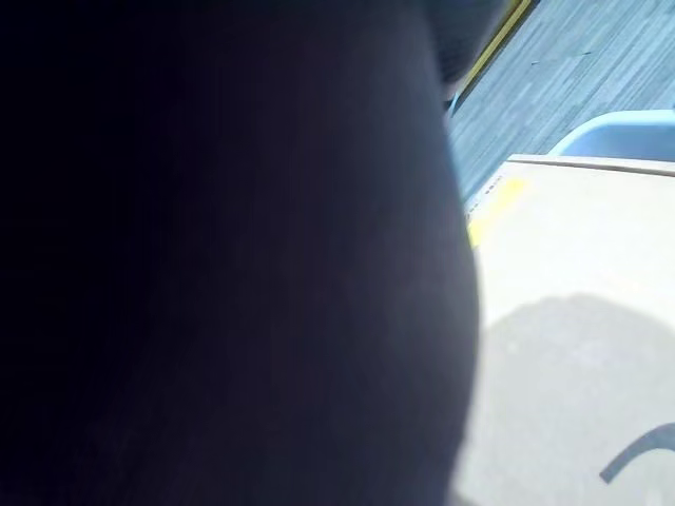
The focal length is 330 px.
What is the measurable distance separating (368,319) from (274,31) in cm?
6.1

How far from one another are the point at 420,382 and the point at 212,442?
61 mm

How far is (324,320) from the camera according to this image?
0.072 metres

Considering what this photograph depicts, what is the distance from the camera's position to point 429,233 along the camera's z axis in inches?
3.74

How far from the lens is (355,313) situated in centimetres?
7.6

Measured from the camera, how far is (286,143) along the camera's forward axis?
0.208ft

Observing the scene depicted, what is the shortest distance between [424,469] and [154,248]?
9.2 centimetres

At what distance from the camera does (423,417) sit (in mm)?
98

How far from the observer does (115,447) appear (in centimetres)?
5.1

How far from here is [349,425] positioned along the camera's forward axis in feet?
0.258

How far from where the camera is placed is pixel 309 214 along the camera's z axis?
69 mm

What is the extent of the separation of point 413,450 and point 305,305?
2.23 inches

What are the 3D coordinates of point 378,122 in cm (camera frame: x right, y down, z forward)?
(1.4, -3.5, 7.9)

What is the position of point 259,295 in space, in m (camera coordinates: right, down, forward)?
(-0.012, 0.005, 0.065)

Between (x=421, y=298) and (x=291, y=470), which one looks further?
(x=421, y=298)

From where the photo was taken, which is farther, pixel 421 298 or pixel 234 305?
pixel 421 298

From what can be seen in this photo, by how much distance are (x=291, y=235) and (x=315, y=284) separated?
12 mm

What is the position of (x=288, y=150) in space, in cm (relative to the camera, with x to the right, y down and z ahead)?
(-0.6, -2.3, 6.4)

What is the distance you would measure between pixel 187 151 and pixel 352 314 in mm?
46

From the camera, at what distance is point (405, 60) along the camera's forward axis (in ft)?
0.264

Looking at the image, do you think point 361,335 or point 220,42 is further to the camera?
point 361,335
